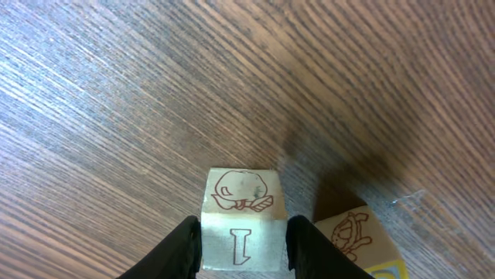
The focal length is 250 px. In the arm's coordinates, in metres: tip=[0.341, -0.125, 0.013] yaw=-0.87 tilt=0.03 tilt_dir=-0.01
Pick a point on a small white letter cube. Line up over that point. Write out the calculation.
Small white letter cube: at (241, 208)
Where the gripper would land: (246, 229)
Error right in the image ≈ -0.002 m
Error up in the image ≈ 0.011 m
Image right, in the arm's axes = (cos(yaw), sin(yaw)) = (cos(-0.87), sin(-0.87)) = (0.645, -0.764)
Image up, in the arm's axes = (-sin(yaw), cos(yaw)) = (0.764, 0.645)
Move = error right × image right + error up × image up = -0.002 × (0.645, -0.764) + 0.011 × (0.764, 0.645) = (0.007, 0.009) m
New position = tip + move = (0.341, -0.125) + (0.007, 0.009) = (0.348, -0.116) m
Distance to move = √(0.007² + 0.009²) = 0.011 m
Lined up before the move (within 0.02 m)? 0.011 < 0.02, so yes
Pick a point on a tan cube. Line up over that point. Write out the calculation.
Tan cube: at (352, 235)
Where the gripper would land: (246, 229)
Error right in the image ≈ 0.047 m
Error up in the image ≈ -0.014 m
Image right, in the arm's axes = (cos(yaw), sin(yaw)) = (cos(-0.87), sin(-0.87)) = (0.645, -0.764)
Image up, in the arm's axes = (-sin(yaw), cos(yaw)) = (0.764, 0.645)
Move = error right × image right + error up × image up = 0.047 × (0.645, -0.764) + (-0.014) × (0.764, 0.645) = (0.020, -0.045) m
New position = tip + move = (0.341, -0.125) + (0.020, -0.045) = (0.361, -0.170) m
Distance to move = √(0.020² + (-0.045)²) = 0.049 m
Lined up before the move (within 0.02 m)? 0.049 ≥ 0.02, so no
